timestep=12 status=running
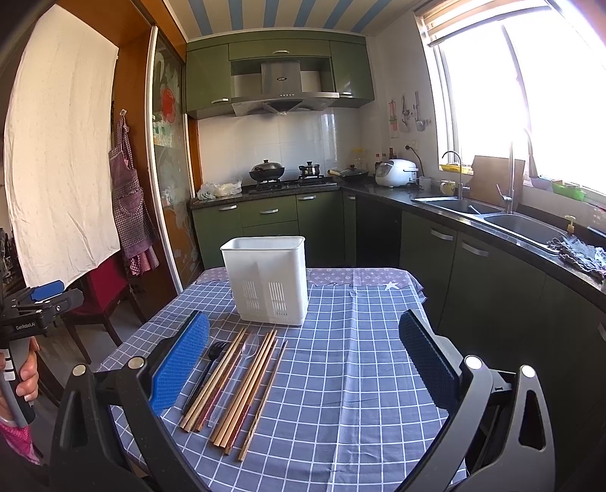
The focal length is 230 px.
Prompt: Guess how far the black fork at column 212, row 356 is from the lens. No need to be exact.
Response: 14 inches.

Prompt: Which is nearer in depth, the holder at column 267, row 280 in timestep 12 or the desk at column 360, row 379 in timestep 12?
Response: The desk.

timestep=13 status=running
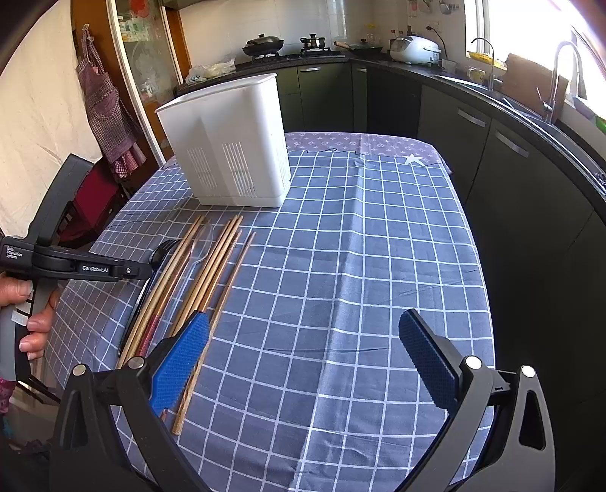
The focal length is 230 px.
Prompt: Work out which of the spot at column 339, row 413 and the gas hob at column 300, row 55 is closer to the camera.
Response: The spot at column 339, row 413.

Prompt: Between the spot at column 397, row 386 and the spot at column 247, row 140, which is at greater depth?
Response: The spot at column 247, row 140.

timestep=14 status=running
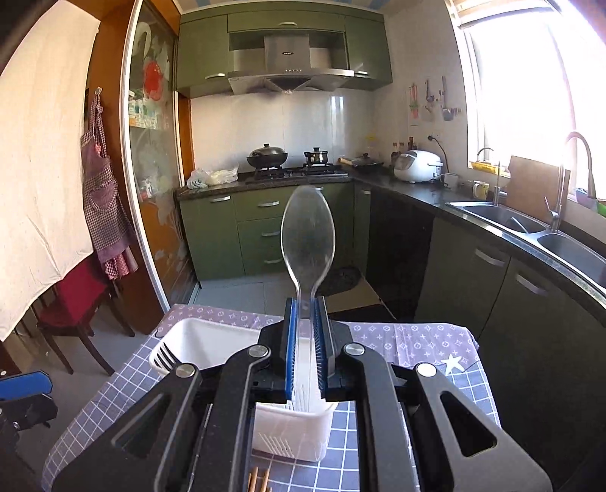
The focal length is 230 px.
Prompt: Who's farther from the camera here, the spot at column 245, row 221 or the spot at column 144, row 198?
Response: The spot at column 245, row 221.

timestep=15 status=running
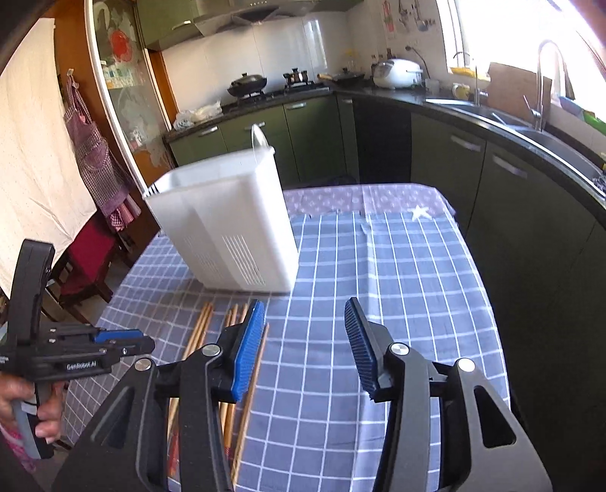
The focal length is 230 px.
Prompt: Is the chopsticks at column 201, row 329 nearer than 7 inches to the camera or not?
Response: Nope.

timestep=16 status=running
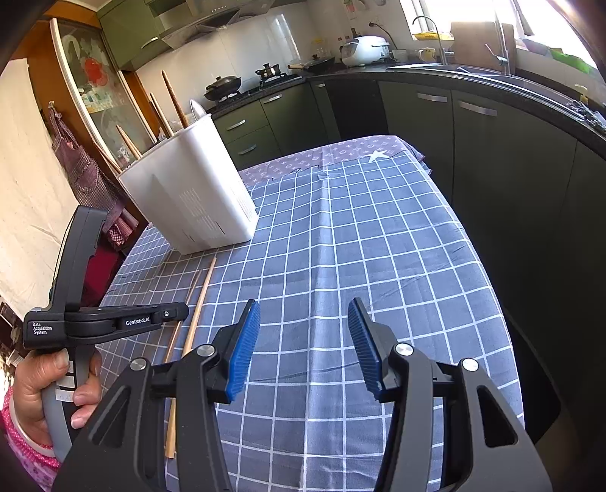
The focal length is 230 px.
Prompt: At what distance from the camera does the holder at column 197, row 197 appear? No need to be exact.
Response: 9 inches.

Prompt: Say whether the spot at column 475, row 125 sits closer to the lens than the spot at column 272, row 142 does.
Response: Yep.

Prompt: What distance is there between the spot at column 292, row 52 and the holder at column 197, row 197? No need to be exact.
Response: 87 inches.

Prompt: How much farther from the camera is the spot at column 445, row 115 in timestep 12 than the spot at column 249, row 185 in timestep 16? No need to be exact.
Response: 33 inches.

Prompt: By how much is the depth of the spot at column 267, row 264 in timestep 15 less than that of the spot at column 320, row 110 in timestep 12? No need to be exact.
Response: 74 inches.

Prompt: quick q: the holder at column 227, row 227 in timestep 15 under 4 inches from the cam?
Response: Nope.

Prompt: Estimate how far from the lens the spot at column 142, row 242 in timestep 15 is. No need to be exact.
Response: 50 inches.

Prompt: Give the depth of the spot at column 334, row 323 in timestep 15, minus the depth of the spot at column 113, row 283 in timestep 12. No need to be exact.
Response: -35 inches.

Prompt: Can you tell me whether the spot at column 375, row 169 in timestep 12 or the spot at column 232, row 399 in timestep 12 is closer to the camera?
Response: The spot at column 232, row 399 in timestep 12.

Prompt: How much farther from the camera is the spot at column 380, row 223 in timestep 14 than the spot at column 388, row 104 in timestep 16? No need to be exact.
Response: 21 inches.

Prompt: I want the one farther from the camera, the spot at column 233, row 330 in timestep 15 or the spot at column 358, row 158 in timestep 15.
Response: The spot at column 358, row 158 in timestep 15.

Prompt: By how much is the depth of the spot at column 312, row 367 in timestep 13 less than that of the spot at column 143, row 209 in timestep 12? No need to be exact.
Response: 40 inches.

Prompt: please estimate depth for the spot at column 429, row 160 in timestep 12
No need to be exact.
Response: 57 inches.

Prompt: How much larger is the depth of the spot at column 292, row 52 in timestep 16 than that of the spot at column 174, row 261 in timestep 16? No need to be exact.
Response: 50 inches.

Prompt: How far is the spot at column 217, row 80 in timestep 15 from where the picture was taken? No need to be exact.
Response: 61 inches.

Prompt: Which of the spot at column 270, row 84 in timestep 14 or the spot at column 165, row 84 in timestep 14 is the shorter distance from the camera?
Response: The spot at column 165, row 84 in timestep 14.

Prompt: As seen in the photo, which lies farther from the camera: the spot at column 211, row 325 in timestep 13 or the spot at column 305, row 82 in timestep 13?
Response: The spot at column 305, row 82 in timestep 13.

